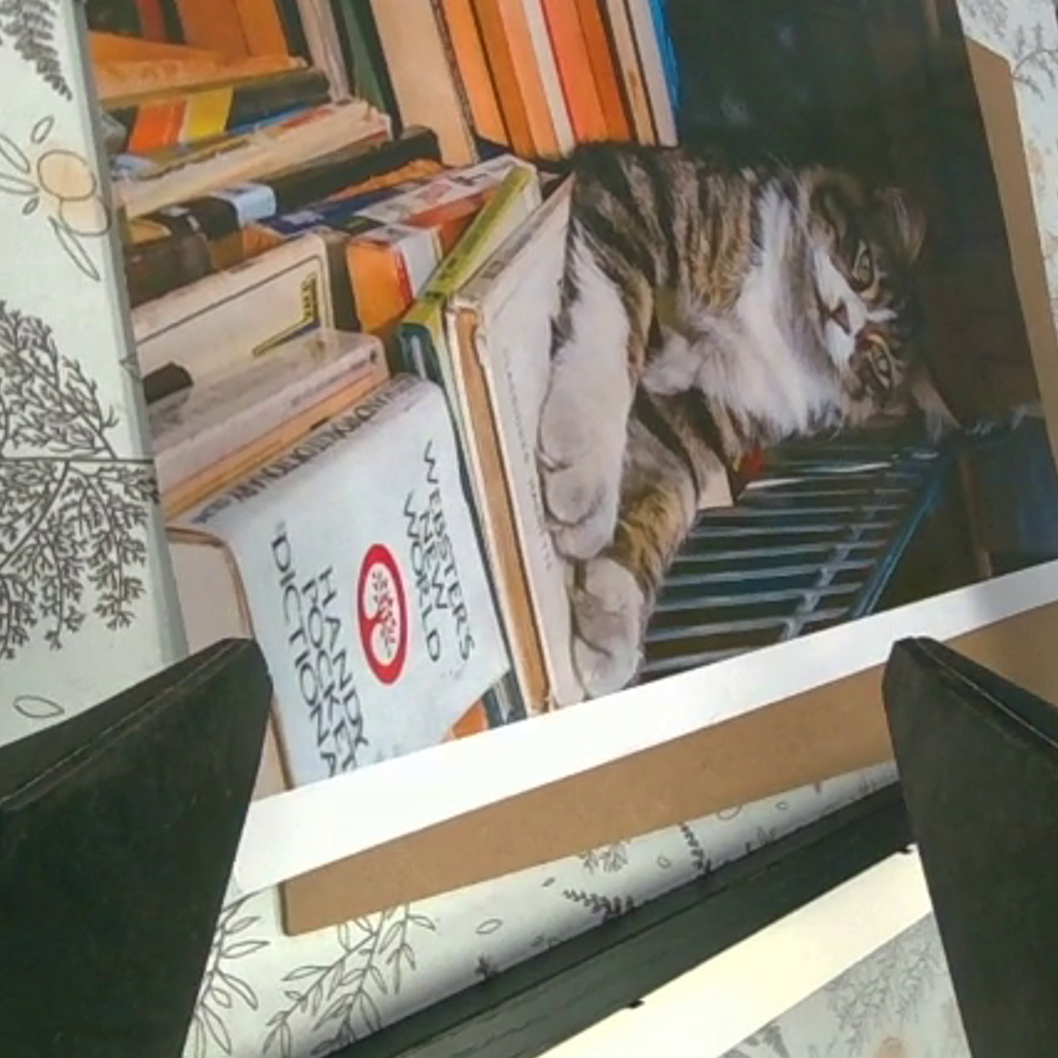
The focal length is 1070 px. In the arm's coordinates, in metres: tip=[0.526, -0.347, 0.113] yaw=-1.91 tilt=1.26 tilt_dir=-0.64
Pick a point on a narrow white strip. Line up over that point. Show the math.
Narrow white strip: at (339, 815)
Spot straight below the gripper: (267, 697)
Error right in the image ≈ 0.017 m
Error up in the image ≈ -0.022 m
Image right, in the arm's axes = (cos(yaw), sin(yaw)) = (cos(-1.91), sin(-1.91)) = (-0.333, -0.943)
Image up, in the arm's axes = (-sin(yaw), cos(yaw)) = (0.943, -0.333)
Move = error right × image right + error up × image up = 0.017 × (-0.333, -0.943) + (-0.022) × (0.943, -0.333) = (-0.026, -0.009) m
Target = tip + move = (0.526, -0.347) + (-0.026, -0.009) = (0.500, -0.356) m
Distance to move = √((-0.026)² + (-0.009)²) = 0.028 m
Lined up already (within 0.02 m)? 0.028 ≥ 0.02, so no
